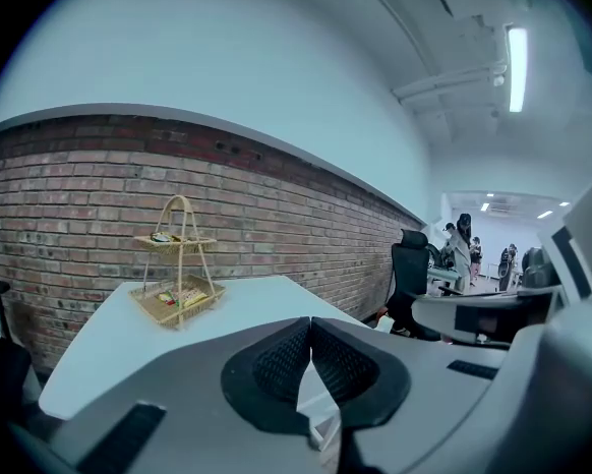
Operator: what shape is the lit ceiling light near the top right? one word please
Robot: rectangular
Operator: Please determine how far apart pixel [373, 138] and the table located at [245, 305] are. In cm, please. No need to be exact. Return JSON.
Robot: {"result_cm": 144}
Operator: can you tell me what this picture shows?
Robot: a wide-angle view from a gripper of an indoor space, with a two-tier woven basket holding small colorful items on a white table by a brick wall, and office chairs and people further back on the right.
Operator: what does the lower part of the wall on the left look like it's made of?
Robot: it looks like it's made of reddish-brown bricks.
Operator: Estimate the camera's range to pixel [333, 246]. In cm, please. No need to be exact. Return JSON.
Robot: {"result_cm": 111}
